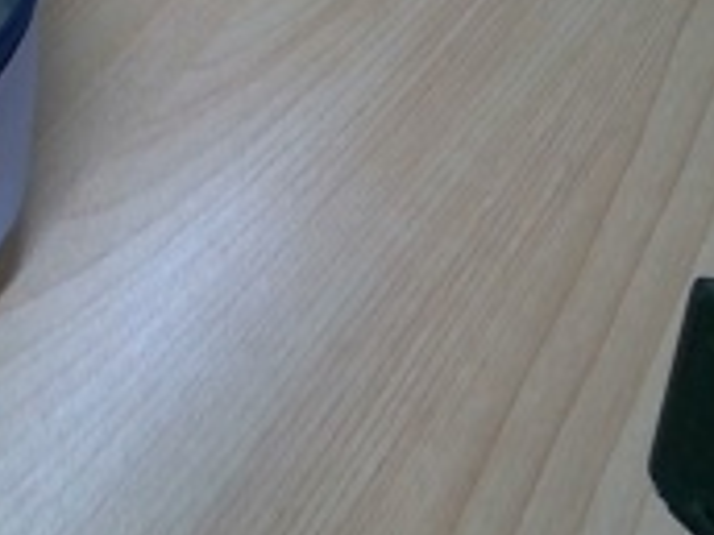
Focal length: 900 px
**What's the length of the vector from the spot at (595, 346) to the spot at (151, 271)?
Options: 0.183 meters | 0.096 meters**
0.096 meters

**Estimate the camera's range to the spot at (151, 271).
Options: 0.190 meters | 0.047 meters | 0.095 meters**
0.190 meters

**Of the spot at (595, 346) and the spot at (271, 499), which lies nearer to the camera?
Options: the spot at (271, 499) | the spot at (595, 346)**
the spot at (271, 499)

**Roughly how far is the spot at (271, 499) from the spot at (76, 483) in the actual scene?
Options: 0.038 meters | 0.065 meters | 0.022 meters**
0.038 meters

